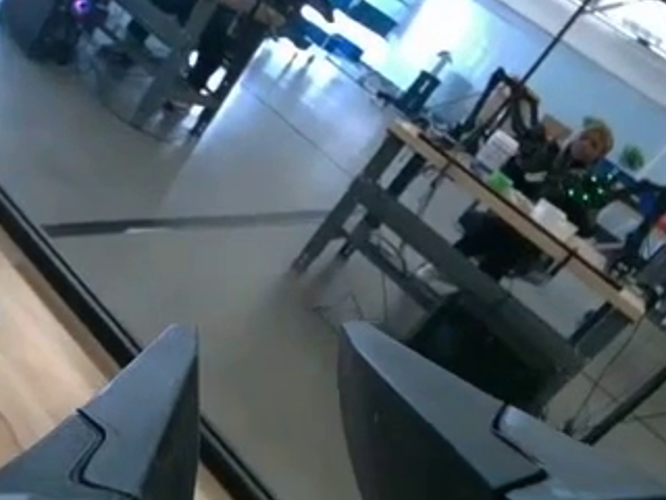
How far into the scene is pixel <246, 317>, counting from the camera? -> about 2.65 metres
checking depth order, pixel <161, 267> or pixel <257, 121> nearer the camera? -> pixel <161, 267>
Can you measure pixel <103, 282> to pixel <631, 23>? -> about 3.71 metres
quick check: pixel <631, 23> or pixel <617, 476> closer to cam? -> pixel <617, 476>
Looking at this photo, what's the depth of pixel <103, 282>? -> about 2.20 metres
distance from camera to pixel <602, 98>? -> about 4.51 metres
